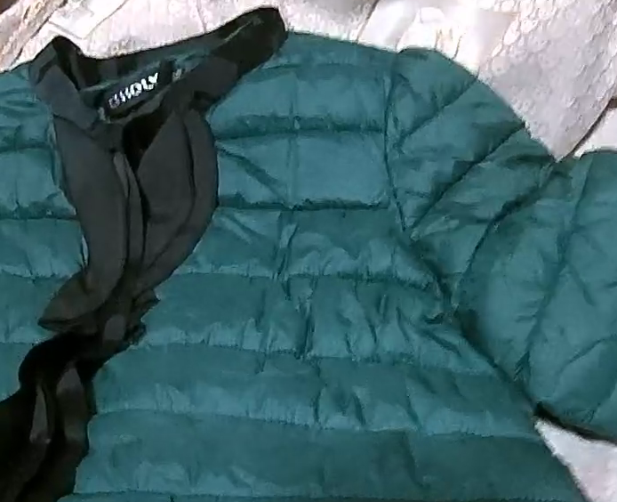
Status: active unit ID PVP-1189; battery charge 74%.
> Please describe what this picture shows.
The picture shows a teal-green padded jacket with black trim around its neckline and front opening, laid out on a pale, patterned fabric surface.
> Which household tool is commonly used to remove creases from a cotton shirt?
A clothes iron.
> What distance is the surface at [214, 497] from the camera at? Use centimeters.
Maybe 15.9 centimeters.
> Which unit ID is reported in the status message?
The unit ID is PVP-1189.
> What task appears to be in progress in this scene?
The garment has been spread out, possibly to be folded, although no action is clearly visible.
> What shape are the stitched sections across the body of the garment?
They are long, roughly rectangular horizontal bands.
